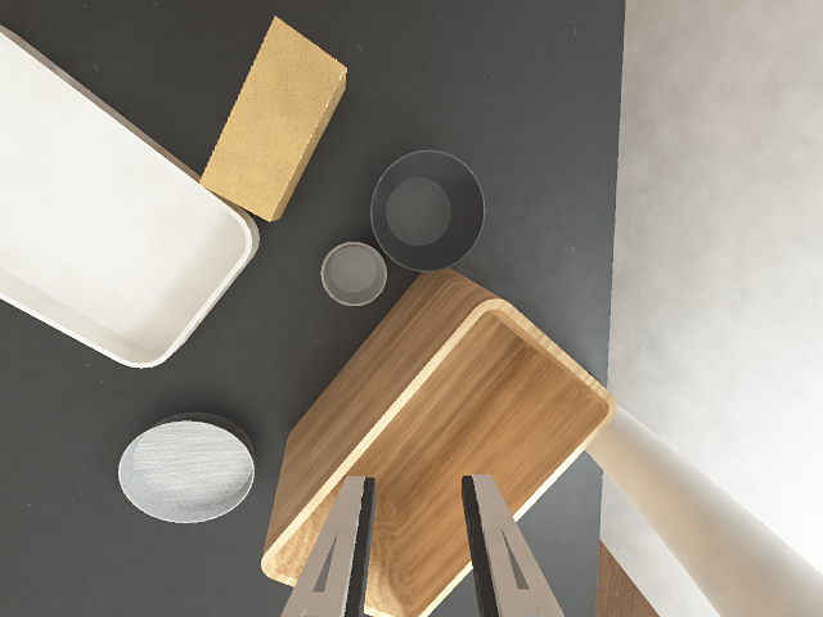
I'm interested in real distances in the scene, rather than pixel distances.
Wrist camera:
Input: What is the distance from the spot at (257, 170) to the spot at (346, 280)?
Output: 13.6 centimeters.
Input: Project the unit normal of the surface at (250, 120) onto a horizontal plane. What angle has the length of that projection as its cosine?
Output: 90°.
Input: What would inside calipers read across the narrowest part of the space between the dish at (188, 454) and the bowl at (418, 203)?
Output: 25.5 centimeters.
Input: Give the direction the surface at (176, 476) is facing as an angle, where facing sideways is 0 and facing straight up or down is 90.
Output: 90°.
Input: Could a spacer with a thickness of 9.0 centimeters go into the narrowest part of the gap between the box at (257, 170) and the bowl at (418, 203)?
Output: No.
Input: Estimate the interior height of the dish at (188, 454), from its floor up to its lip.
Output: 1.8 centimeters.
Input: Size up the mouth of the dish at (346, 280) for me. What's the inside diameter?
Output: 6.0 centimeters.
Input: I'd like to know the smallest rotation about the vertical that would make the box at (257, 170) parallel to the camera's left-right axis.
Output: 59°.
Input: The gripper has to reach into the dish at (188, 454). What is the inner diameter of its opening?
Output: 12.9 centimeters.
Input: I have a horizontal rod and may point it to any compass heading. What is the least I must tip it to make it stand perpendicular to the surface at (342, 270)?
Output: 90°.
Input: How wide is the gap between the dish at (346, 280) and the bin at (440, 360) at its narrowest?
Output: 2.9 centimeters.
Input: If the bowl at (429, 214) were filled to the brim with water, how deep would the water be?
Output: 4.4 centimeters.
